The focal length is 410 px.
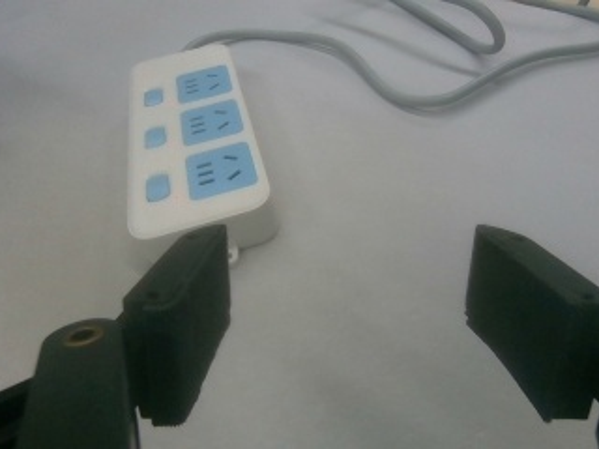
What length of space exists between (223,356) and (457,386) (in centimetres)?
10.0

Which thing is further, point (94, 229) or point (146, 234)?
point (94, 229)

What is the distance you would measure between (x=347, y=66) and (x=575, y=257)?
20.7 cm

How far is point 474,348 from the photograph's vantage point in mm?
170

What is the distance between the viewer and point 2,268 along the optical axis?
0.227m

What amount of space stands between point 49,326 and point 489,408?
203mm

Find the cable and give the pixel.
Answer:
(487, 75)

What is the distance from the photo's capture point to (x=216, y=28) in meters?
0.371

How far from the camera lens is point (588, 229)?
19.8 centimetres

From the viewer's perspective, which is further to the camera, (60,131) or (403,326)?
(60,131)

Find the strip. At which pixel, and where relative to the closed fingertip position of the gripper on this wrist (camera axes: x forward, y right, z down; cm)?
[199, 141], offset (11.6, -6.8, -5.3)

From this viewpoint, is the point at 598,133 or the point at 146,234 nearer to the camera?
the point at 146,234

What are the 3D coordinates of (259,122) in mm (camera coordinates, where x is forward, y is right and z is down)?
(280, -27, -70)

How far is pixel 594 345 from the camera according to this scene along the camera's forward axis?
6.5 centimetres

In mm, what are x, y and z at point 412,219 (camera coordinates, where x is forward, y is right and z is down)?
(215, 60, -2)

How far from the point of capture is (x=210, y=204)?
7.76 inches

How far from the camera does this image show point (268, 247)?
214mm

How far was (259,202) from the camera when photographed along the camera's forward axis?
7.65 inches

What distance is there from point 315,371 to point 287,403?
17 millimetres
